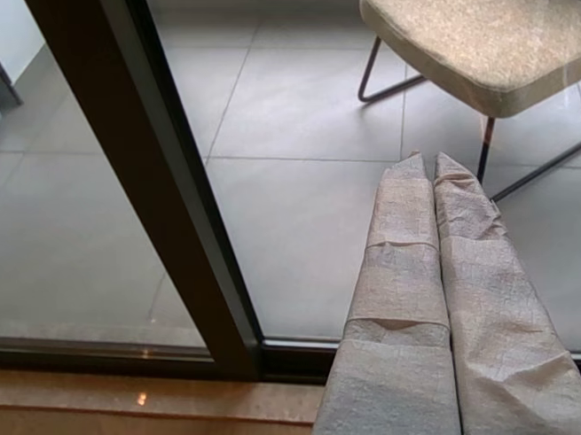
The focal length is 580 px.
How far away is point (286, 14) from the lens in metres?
2.070

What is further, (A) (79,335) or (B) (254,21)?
(B) (254,21)

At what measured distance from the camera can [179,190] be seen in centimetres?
83.4

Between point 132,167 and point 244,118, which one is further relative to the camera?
point 244,118

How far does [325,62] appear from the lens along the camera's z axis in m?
1.877

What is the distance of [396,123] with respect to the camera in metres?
1.649

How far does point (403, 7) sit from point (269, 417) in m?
0.994

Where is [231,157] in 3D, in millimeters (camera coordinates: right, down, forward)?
(-151, -163, 1675)

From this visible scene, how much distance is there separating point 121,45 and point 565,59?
3.137 ft

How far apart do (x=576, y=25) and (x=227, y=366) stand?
1090 millimetres

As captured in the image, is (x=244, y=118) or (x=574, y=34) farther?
(x=244, y=118)

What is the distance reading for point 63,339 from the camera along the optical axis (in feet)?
4.512

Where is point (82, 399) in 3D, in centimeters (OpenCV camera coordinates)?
(-42.0, 38.1, 129.3)

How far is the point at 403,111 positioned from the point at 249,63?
0.561 metres

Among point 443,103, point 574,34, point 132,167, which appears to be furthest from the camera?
point 443,103

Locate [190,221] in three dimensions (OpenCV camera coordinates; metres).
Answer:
(-0.138, 0.008, 0.878)

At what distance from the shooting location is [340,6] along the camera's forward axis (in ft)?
6.487

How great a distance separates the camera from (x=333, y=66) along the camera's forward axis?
1858 mm

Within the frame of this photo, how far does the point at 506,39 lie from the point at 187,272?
0.869 metres

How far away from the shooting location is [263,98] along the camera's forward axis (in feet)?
5.953

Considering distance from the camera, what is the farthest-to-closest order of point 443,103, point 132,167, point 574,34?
point 443,103, point 574,34, point 132,167

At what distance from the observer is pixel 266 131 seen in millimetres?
1717

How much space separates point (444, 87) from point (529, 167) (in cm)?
36.0
